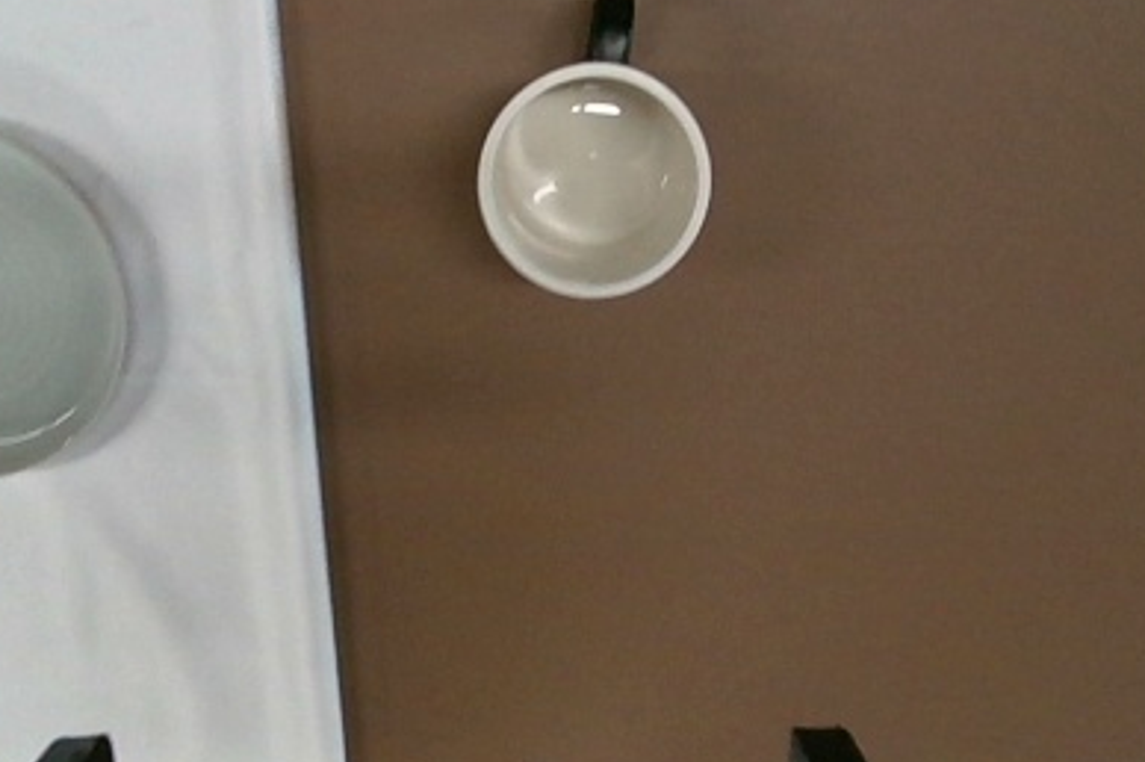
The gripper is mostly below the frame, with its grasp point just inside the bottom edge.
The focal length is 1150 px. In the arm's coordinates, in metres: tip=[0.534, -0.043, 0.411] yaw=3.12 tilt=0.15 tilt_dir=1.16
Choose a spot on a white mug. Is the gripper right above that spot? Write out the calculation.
White mug: pixel (597, 166)
Spot straight below the gripper: (544, 253)
Offset right in the image ~ 0.025 m
Offset up in the image ~ 0.039 m
Image right, in the arm's axes = (cos(yaw), sin(yaw)) = (cos(3.12), sin(3.12)) = (-1.000, 0.022)
Image up, in the arm's axes = (-sin(yaw), cos(yaw)) = (-0.022, -1.000)
Move = offset right * image right + offset up * image up = 0.025 * (-1.000, 0.022) + 0.039 * (-0.022, -1.000) = (-0.026, -0.038) m
New position = tip + move = (0.534, -0.043) + (-0.026, -0.038) = (0.508, -0.081) m
Distance to move = sqrt((-0.026)**2 + (-0.038)**2) = 0.046 m
Lined up (within 0.02 m)? 0.046 >= 0.02, so no
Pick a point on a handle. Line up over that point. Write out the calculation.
Handle: pixel (612, 33)
Spot straight below the gripper: (544, 253)
Offset right in the image ~ 0.031 m
Offset up in the image ~ 0.100 m
Image right, in the arm's axes = (cos(yaw), sin(yaw)) = (cos(3.12), sin(3.12)) = (-1.000, 0.022)
Image up, in the arm's axes = (-sin(yaw), cos(yaw)) = (-0.022, -1.000)
Move = offset right * image right + offset up * image up = 0.031 * (-1.000, 0.022) + 0.100 * (-0.022, -1.000) = (-0.033, -0.099) m
New position = tip + move = (0.534, -0.043) + (-0.033, -0.099) = (0.501, -0.142) m
Distance to move = sqrt((-0.033)**2 + (-0.099)**2) = 0.104 m
Lined up to begin with (within 0.02 m)? 0.104 >= 0.02, so no
